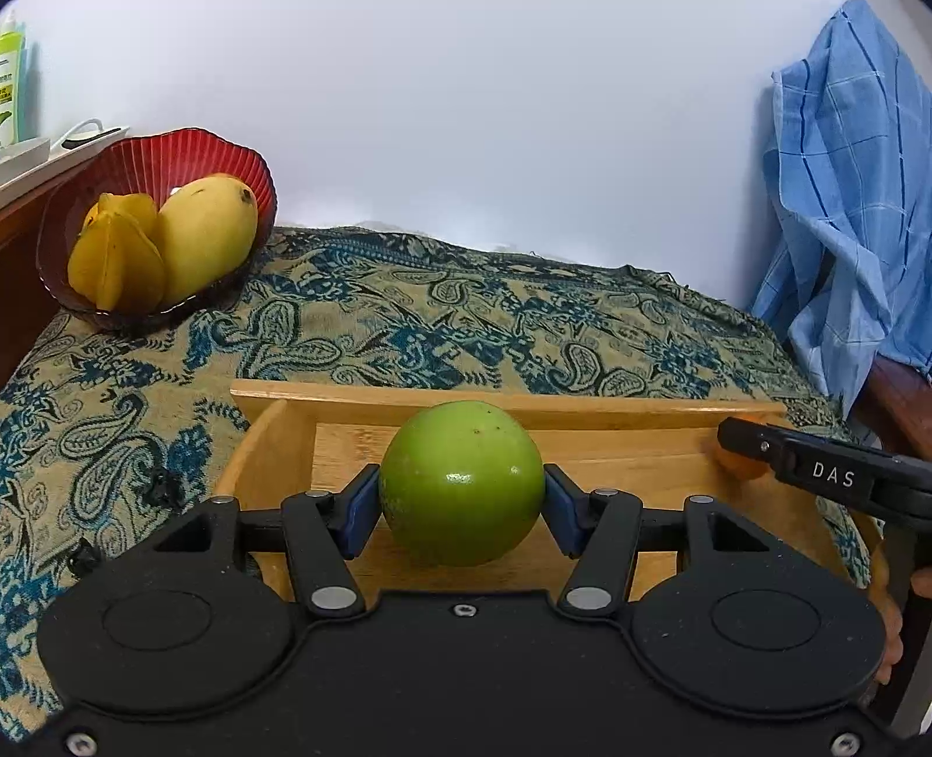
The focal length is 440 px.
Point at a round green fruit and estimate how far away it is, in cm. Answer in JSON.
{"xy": [461, 477], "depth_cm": 12.1}
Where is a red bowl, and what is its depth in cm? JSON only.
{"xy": [160, 164], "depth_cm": 31.1}
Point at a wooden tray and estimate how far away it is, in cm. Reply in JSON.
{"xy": [312, 435], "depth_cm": 19.8}
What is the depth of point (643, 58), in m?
0.42
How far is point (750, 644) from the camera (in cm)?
4.1
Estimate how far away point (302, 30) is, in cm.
35.6
